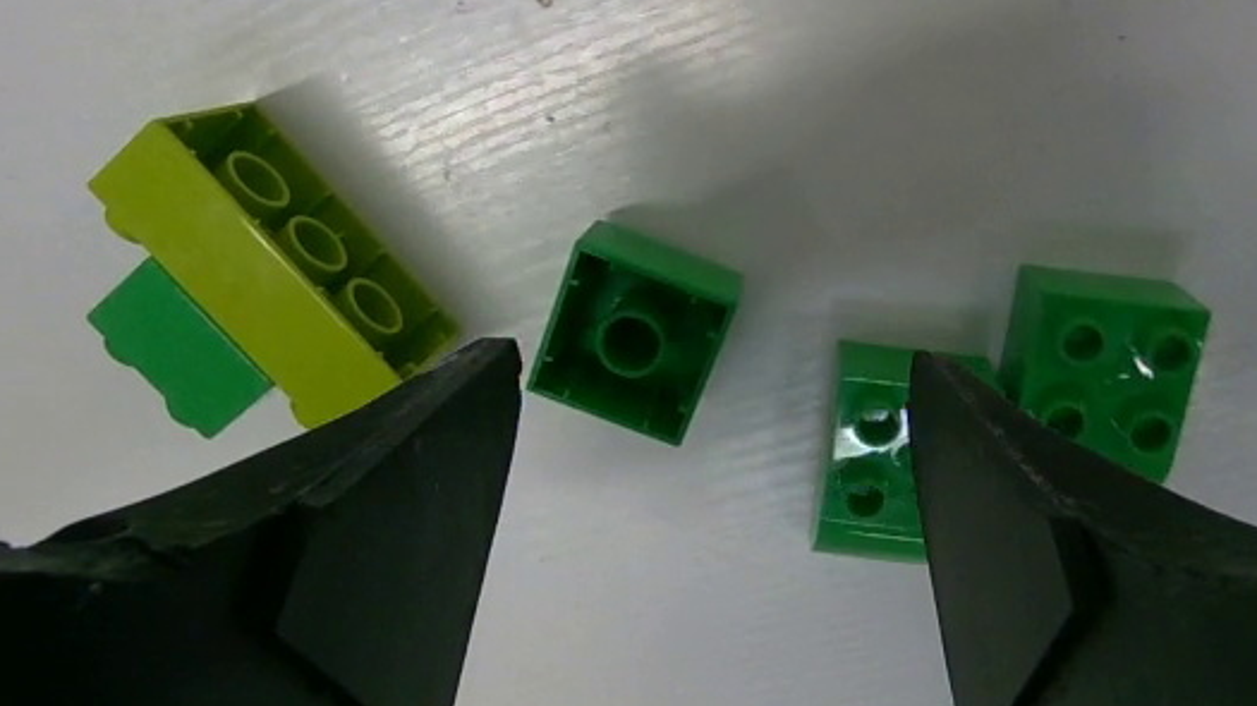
The single-stud green brick @ column 645, row 309 width? I need it in meters. Tell me briefly.
0.031m or so.
What's the range from the camera to the single-stud green brick @ column 645, row 309? I need it in meters. Tell me briefly.
Somewhere near 0.173m.
